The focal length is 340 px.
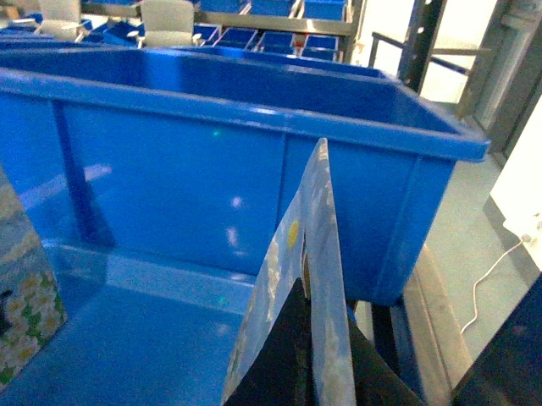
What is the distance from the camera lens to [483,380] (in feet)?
0.672

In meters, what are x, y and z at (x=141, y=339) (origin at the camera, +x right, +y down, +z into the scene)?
(-0.117, 0.110, 0.285)

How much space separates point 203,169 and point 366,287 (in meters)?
0.180

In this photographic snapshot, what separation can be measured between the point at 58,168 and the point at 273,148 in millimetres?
186

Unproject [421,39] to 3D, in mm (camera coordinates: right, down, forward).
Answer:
(266, -321, 634)

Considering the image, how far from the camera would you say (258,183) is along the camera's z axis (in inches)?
10.10

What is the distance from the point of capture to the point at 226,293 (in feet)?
1.015

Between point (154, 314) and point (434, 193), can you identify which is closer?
point (434, 193)

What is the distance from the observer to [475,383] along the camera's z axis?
21.5 centimetres

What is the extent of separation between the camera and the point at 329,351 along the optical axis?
2.81 inches

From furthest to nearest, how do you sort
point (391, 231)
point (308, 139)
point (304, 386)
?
point (391, 231) > point (308, 139) > point (304, 386)

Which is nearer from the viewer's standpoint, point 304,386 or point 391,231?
point 304,386

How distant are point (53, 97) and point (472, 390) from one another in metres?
0.350

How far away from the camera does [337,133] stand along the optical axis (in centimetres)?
22.9

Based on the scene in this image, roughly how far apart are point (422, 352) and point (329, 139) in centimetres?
18.4

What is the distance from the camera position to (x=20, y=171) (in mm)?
288

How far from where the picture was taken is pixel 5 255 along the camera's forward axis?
0.228 meters

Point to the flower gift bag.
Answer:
(318, 254)
